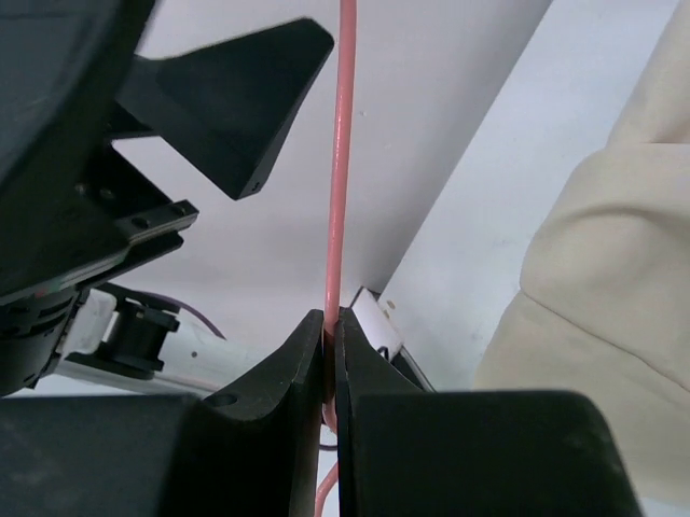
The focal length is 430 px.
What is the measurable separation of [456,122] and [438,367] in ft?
1.437

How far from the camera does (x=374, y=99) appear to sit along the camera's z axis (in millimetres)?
699

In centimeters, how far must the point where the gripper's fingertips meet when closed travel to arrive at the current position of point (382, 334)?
56.5

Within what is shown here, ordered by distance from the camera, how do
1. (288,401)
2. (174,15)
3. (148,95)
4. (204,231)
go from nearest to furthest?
(288,401) → (148,95) → (174,15) → (204,231)

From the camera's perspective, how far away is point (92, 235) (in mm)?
145

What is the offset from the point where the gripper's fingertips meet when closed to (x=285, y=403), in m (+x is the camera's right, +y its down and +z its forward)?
(-0.005, 0.004, -0.079)

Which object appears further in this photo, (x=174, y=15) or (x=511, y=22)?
(x=511, y=22)

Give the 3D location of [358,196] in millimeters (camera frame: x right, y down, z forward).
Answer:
(20, -116, 758)

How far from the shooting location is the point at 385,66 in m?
0.683

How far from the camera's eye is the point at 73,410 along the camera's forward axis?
0.033 meters

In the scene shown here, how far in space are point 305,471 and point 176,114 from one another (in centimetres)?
15.1

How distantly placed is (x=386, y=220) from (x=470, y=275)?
0.256 m

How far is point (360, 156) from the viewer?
73.0 cm

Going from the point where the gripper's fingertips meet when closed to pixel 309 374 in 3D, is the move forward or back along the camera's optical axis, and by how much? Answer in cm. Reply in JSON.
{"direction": "back", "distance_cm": 5.7}

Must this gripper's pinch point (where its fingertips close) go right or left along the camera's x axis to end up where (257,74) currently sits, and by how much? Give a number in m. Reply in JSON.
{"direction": "left", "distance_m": 0.028}

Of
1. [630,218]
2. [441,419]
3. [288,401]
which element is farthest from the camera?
[630,218]

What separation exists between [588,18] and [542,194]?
260 millimetres

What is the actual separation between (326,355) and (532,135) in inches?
21.71

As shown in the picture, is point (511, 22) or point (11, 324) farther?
point (511, 22)

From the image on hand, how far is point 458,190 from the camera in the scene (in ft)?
2.200

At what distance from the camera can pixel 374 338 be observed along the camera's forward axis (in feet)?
2.354

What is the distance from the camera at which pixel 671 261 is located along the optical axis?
0.359 meters

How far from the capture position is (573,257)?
41.6cm

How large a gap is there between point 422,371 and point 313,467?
0.523 metres

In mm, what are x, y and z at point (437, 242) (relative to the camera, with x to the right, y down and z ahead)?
(141, -29, 668)

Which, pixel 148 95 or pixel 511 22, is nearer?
pixel 148 95

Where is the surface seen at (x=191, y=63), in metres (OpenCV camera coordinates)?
(-0.060, -0.077, 0.163)
